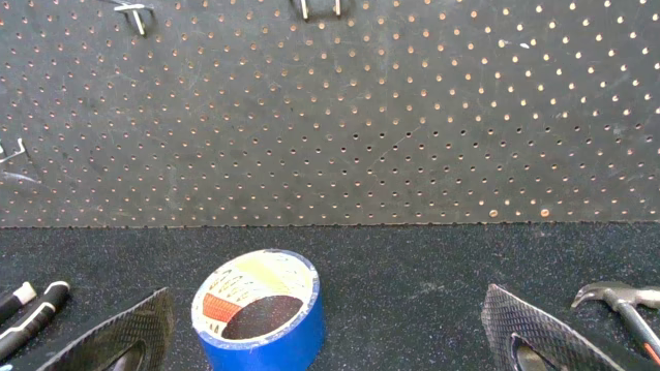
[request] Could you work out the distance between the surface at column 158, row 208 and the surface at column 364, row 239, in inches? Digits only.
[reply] 9.6
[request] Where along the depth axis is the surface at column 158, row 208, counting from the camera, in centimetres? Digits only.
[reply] 39.6
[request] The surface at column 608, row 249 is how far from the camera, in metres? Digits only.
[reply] 0.313
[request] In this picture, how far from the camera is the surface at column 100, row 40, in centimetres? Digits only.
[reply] 31.6
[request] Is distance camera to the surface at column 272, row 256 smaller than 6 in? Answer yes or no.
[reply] No.
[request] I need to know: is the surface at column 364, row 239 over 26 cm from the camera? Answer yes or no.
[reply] Yes.
